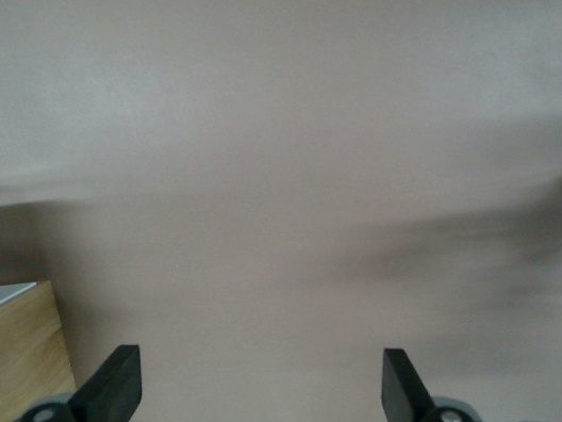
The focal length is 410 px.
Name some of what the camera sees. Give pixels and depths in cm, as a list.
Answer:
- casing (2, 359): 52.0 cm

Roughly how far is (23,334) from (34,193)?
0.635ft

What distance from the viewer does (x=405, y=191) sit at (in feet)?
1.831

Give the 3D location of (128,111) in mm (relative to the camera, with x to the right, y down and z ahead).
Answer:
(-208, -136, 564)

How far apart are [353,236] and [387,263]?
6.3 cm

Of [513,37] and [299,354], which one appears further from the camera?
[299,354]

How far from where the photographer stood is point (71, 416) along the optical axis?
0.118 meters

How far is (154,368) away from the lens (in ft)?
2.081

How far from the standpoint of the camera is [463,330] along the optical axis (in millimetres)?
590

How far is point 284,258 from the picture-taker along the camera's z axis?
0.588m

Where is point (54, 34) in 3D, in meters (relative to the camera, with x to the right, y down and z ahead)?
(-0.302, -0.236, 0.552)

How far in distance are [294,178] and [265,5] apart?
226 millimetres

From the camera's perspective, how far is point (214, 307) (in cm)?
60.9

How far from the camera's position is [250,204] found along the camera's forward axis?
0.576 m

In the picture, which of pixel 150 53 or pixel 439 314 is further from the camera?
pixel 439 314

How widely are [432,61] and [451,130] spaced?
0.306 ft

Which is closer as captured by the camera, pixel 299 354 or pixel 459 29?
pixel 459 29

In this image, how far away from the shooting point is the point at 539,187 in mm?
544
